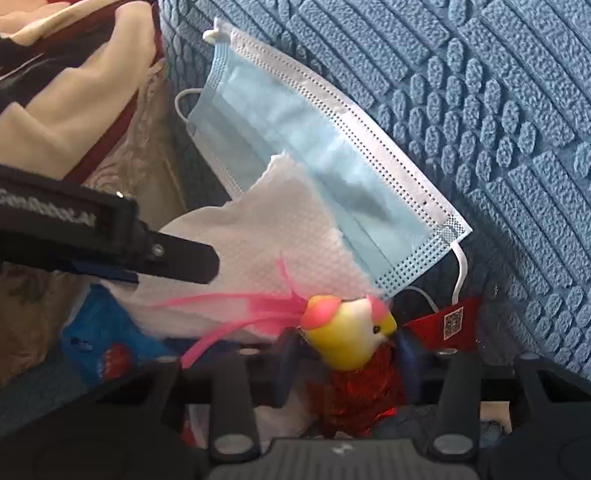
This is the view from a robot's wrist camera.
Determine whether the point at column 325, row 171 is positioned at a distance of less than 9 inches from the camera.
yes

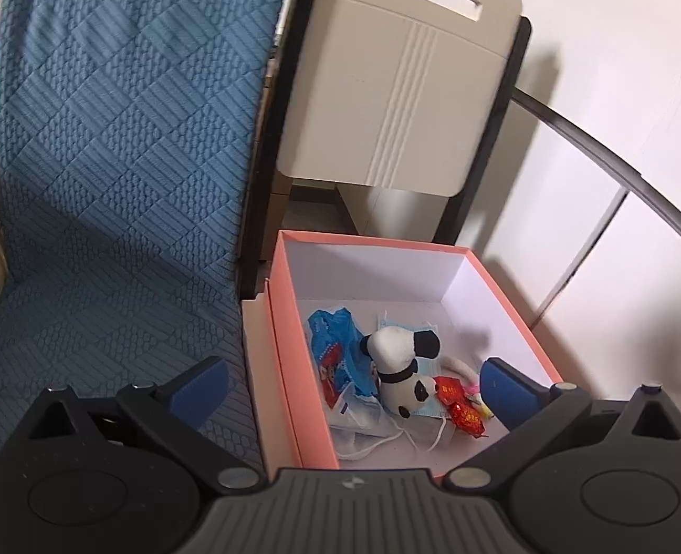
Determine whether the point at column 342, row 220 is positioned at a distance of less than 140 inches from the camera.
yes

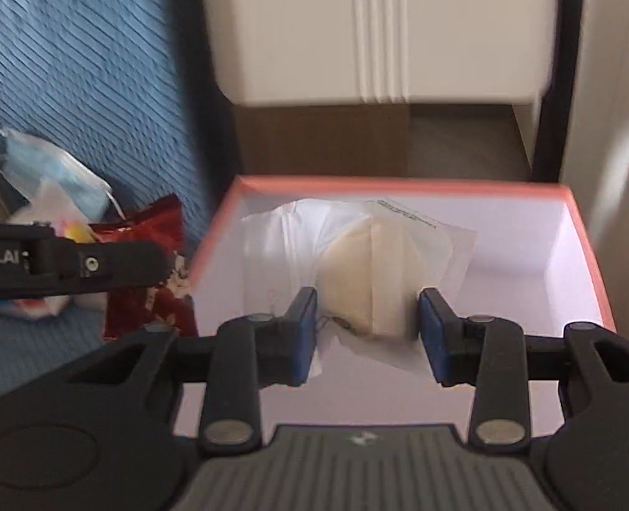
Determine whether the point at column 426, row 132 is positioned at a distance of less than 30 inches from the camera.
no

